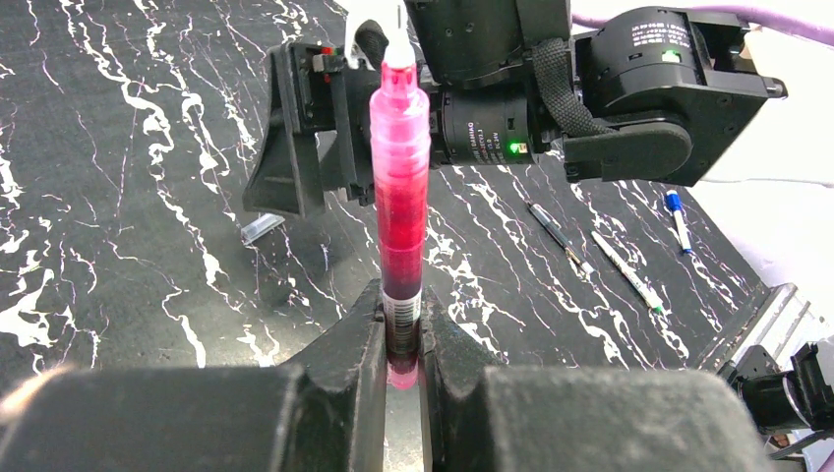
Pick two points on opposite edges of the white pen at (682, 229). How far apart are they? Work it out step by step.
Real span ~ 10.3 cm
Edges: (669, 191), (690, 252)
Span in pixels = sqrt((690 - 669)**2 + (252 - 191)**2) = 65 px
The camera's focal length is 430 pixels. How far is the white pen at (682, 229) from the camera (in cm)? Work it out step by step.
Distance = focal length * real span / span in pixels = 430 * 10.3 / 65 = 68.1 cm
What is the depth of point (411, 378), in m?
0.13
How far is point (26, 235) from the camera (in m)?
0.32
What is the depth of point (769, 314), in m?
0.64
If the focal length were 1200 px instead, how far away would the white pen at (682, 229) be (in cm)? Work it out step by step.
Distance = focal length * real span / span in pixels = 1200 * 10.3 / 65 = 190.2 cm
